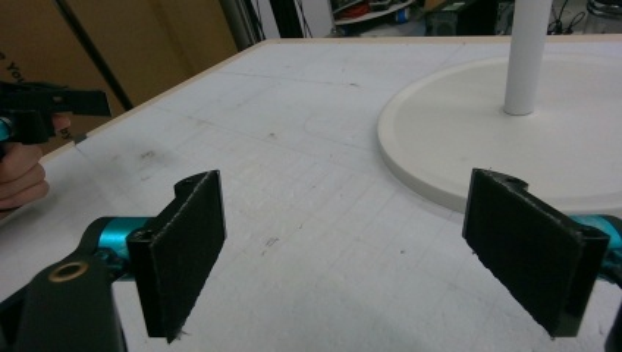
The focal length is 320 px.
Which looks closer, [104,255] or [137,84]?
[104,255]

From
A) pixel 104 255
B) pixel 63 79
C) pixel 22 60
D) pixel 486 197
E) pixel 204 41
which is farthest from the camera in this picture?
pixel 204 41

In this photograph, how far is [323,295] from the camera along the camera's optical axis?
0.559 feet

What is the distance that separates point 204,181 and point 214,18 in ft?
7.06

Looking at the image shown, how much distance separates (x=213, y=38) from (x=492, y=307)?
7.034 feet

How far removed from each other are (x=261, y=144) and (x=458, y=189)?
19.2cm

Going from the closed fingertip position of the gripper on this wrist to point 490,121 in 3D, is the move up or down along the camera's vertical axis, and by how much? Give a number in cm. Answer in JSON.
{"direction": "up", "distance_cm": 4.6}

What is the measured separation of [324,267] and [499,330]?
0.09m

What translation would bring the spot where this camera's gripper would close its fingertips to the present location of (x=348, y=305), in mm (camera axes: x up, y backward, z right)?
(-60, -50, 10)

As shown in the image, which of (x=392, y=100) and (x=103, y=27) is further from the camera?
(x=103, y=27)

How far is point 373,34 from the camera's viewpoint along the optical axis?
8.401 feet

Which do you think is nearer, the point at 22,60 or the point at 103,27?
the point at 22,60

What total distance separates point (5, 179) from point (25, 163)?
20 mm

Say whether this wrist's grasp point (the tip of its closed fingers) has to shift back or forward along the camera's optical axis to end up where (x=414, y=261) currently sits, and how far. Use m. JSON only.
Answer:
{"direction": "forward", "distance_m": 0.060}

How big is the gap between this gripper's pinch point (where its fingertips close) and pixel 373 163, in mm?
142

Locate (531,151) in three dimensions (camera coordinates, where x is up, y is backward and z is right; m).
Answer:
(0.015, -0.196, 0.137)

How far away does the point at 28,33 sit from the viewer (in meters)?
1.43

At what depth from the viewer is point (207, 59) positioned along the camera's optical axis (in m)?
1.97

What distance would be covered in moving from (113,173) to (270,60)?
306 millimetres

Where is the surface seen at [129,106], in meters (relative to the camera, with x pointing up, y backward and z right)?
(0.380, -1.741, -0.994)

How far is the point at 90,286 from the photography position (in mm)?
54

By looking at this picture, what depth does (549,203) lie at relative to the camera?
0.17 m

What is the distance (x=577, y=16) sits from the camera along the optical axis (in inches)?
67.15

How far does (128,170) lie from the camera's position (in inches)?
13.83

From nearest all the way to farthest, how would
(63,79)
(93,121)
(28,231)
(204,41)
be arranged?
1. (28,231)
2. (63,79)
3. (93,121)
4. (204,41)

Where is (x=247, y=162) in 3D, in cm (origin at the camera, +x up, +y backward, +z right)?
(1.3, -29.8, -6.0)

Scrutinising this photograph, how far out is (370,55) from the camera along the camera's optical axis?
0.44 m
